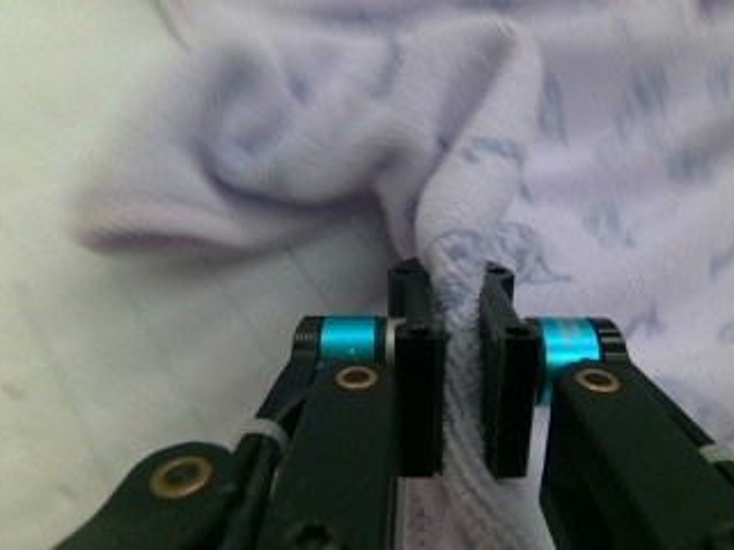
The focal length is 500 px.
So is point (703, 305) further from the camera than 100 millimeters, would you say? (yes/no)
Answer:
Yes.
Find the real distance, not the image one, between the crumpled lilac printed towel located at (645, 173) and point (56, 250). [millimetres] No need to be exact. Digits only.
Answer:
175
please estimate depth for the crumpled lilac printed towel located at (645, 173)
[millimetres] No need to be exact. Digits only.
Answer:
159
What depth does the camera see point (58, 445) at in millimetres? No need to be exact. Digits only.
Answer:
104
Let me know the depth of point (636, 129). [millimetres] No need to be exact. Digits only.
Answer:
164
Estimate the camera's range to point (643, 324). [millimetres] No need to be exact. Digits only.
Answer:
120
